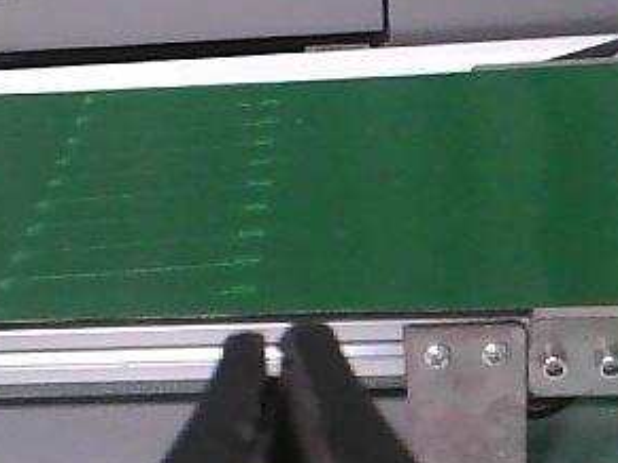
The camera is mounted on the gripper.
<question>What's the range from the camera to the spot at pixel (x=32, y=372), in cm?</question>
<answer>31.2 cm</answer>
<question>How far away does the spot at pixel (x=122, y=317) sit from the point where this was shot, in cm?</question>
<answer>30.4 cm</answer>
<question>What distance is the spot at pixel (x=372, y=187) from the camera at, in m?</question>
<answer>0.352 m</answer>
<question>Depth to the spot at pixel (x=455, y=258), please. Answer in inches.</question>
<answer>12.4 in</answer>
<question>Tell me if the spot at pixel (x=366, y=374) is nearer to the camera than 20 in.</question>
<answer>yes</answer>
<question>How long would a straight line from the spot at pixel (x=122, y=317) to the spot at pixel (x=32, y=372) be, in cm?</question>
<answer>3.3 cm</answer>
